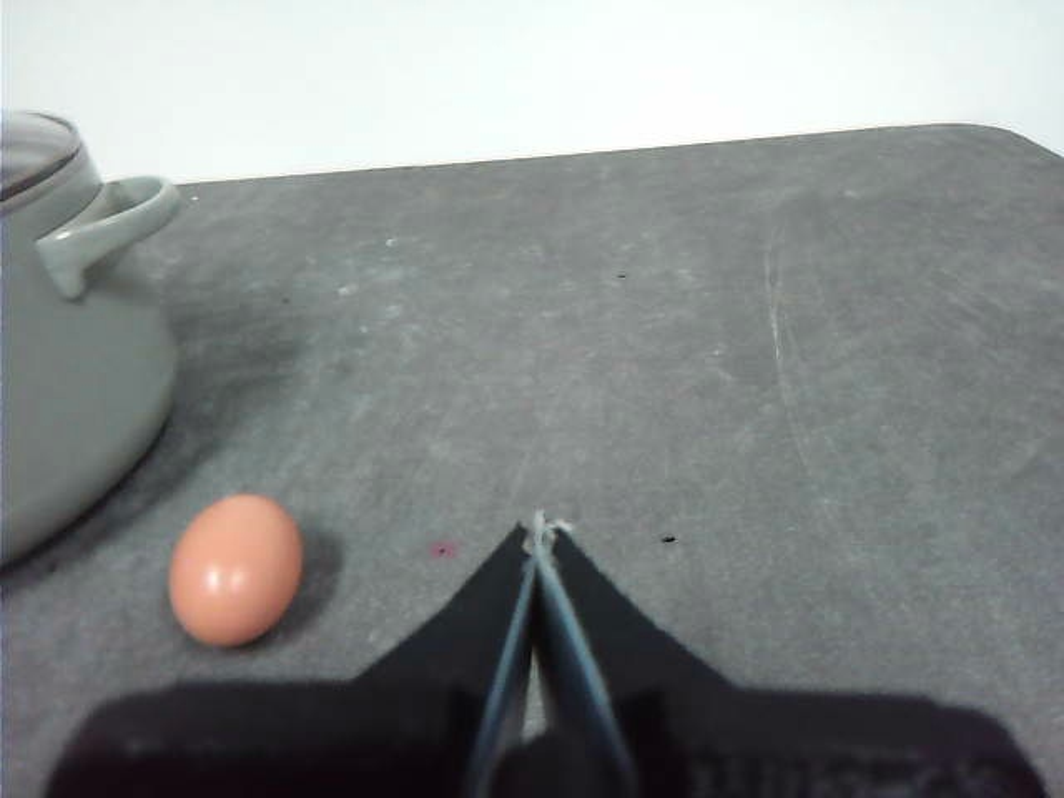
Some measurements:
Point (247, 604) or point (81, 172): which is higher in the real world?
point (81, 172)
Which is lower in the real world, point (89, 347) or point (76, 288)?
point (89, 347)
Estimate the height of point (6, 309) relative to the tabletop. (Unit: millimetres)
105
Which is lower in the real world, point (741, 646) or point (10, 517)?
point (741, 646)
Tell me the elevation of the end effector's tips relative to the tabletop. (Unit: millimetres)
116
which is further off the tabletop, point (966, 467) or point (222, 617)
point (222, 617)
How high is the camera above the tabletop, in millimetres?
212
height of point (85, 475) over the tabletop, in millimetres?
31
